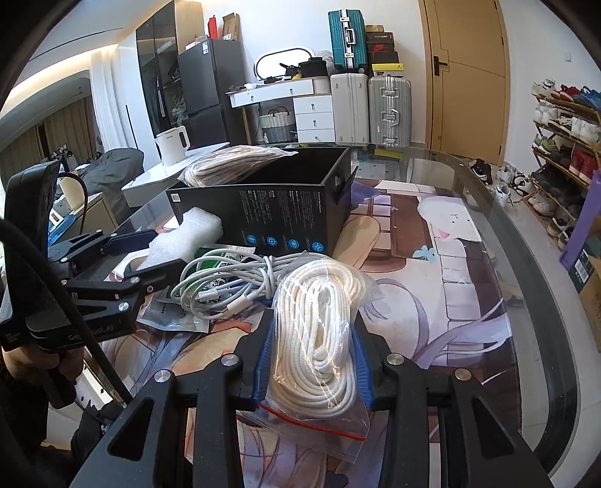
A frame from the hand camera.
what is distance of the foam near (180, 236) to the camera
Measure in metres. 0.176
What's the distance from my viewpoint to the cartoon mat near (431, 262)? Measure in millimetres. 191
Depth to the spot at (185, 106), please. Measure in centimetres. 183.0
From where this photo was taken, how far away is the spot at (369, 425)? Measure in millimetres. 99
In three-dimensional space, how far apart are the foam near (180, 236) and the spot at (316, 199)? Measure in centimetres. 12.0
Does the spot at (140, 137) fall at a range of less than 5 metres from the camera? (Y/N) Y
